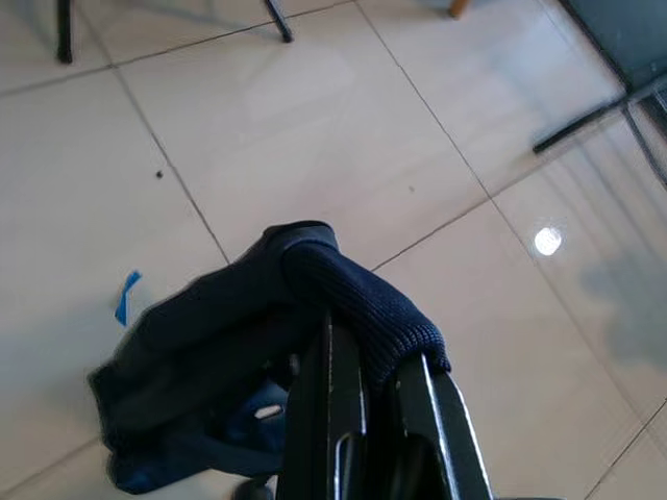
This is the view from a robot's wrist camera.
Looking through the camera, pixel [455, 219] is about 904 millimeters away.
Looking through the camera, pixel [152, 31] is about 860 millimeters away.
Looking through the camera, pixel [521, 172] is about 972 millimeters away.
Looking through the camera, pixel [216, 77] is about 866 millimeters away.
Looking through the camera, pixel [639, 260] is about 989 millimeters away.
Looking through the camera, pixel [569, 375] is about 863 millimeters away.
